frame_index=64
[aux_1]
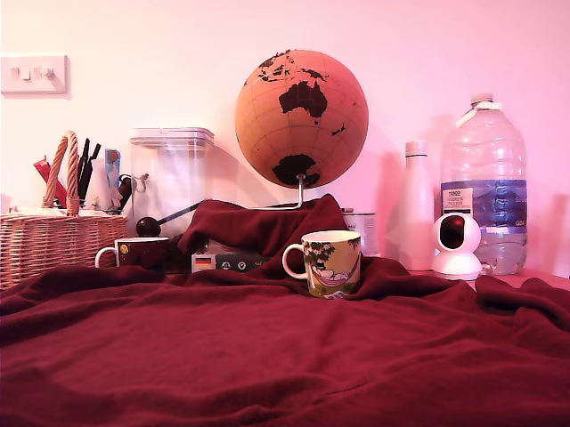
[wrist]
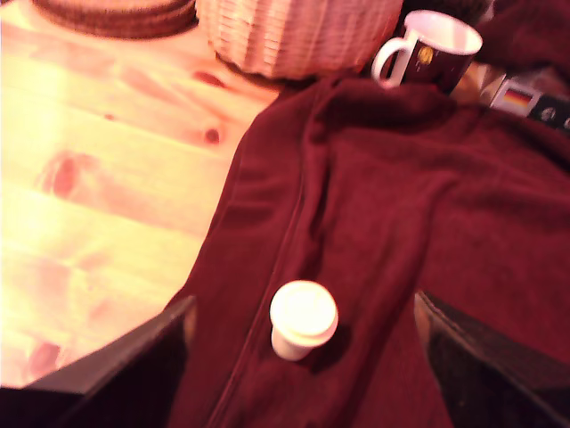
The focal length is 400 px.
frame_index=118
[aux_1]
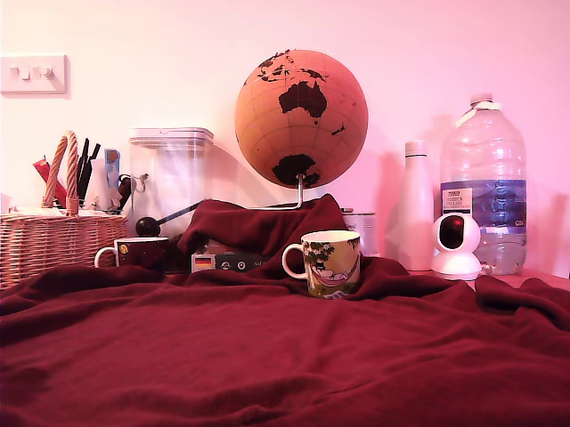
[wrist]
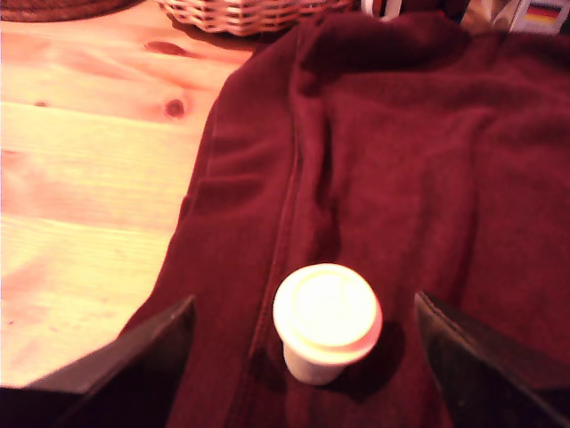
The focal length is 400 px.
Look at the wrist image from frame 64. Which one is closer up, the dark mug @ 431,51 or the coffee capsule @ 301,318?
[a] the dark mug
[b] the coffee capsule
b
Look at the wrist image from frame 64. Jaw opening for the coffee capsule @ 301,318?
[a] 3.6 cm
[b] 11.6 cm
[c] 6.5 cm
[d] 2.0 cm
a
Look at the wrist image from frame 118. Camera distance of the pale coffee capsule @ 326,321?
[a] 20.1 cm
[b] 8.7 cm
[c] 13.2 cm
c
